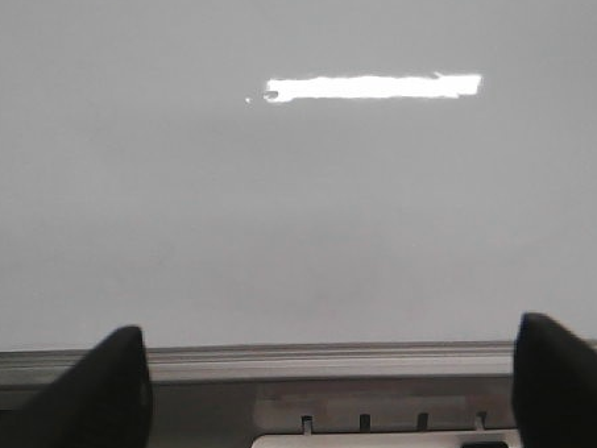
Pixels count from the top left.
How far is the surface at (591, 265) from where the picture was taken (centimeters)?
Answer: Approximately 32.8 centimeters.
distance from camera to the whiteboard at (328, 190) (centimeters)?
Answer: Approximately 32.6 centimeters.
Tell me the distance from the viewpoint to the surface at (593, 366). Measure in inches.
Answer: Approximately 3.6 inches.
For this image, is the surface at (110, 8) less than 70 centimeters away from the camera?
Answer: Yes.
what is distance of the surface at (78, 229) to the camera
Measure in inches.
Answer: Approximately 13.3 inches.
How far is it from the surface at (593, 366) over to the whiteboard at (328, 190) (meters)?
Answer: Approximately 0.239 meters.
